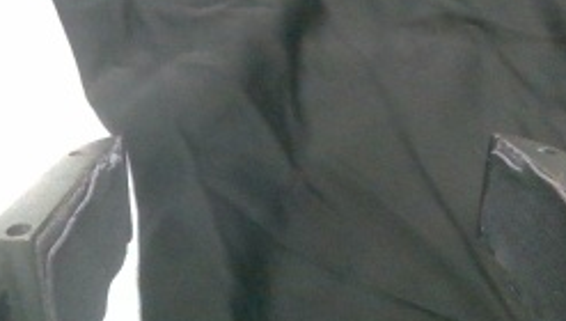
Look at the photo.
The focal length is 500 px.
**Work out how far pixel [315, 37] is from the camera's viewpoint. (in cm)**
15.8 cm

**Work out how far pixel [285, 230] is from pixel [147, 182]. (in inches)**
1.4 in

